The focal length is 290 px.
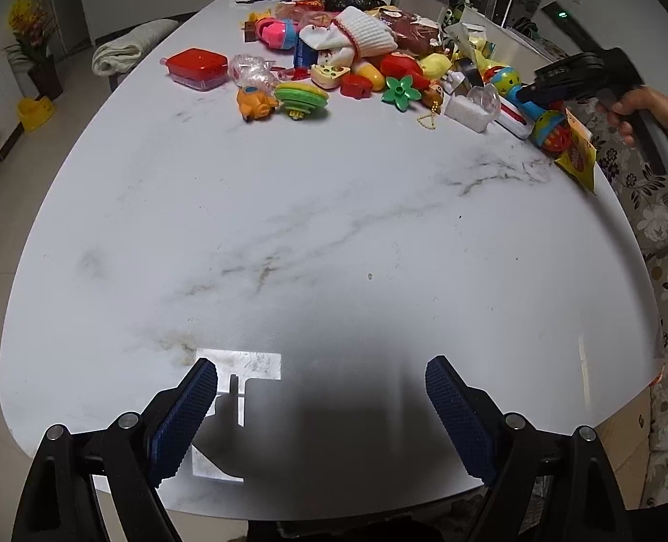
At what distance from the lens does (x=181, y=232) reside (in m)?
0.163

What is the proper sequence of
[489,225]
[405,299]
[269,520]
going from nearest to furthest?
[269,520], [405,299], [489,225]

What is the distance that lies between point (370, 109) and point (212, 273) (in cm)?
20.9

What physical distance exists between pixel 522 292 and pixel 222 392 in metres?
0.211

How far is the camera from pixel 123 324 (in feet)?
0.437

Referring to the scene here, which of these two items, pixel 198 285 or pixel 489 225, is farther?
pixel 489 225

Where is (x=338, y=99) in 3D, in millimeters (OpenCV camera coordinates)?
(5, -165, 247)

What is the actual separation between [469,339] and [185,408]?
0.157 m

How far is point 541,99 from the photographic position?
0.235 meters

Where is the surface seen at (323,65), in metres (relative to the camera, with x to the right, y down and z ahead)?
(-0.009, -0.210, 0.245)

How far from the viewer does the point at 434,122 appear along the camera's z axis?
0.258 meters

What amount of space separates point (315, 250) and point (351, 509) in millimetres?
148

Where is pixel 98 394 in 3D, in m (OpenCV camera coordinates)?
(-0.132, 0.068, 0.113)

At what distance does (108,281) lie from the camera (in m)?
0.142

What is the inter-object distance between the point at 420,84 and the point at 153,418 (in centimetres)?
32.5

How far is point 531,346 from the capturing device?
0.553ft

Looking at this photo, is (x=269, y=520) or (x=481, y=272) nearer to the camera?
(x=269, y=520)

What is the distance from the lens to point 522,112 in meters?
0.277

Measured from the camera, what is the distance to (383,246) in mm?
181

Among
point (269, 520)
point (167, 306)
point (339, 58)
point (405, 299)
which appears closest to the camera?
point (269, 520)

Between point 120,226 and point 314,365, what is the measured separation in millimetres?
157

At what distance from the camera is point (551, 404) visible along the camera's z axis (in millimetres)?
152

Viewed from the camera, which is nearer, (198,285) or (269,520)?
(269,520)
